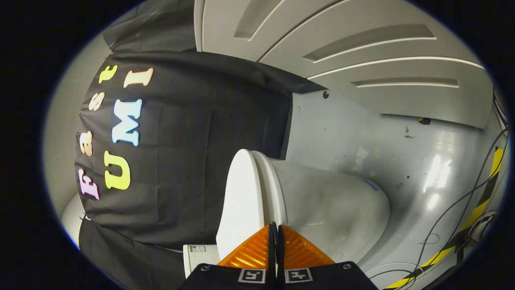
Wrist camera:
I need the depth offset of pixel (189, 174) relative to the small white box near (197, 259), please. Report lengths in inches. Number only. 24.8
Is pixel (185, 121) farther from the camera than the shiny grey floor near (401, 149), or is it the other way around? pixel (185, 121)
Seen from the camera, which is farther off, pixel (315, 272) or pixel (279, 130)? pixel (279, 130)
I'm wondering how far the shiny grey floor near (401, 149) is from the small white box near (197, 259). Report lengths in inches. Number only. 27.8
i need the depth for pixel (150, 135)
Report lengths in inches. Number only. 35.7
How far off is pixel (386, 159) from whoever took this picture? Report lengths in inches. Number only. 13.1
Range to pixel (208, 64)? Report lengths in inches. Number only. 35.4
